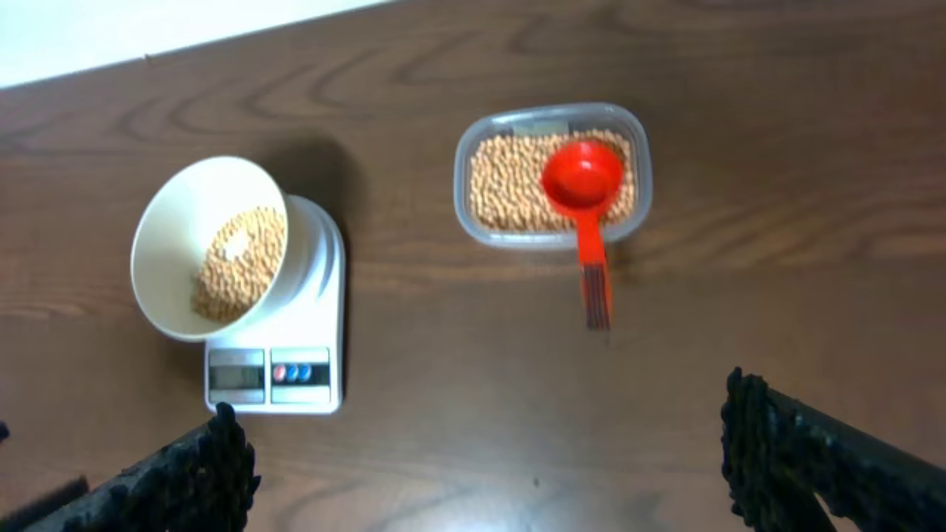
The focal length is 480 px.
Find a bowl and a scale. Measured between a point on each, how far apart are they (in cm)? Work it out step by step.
Bowl: at (222, 186), depth: about 47.3 cm
Scale: at (274, 362), depth: about 47.5 cm
Gap in the image plane: about 18.2 cm
Depth gap = 47.5 - 47.3 = 0.2 cm
Total distance = sqrt(gap in the image plane^2 + depth gap^2) = sqrt(18.2^2 + 0.2^2) = 18.2 cm
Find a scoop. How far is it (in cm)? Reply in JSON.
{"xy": [583, 172], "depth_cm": 40.7}
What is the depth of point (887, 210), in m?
0.39
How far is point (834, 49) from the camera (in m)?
0.43
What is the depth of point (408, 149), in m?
0.51
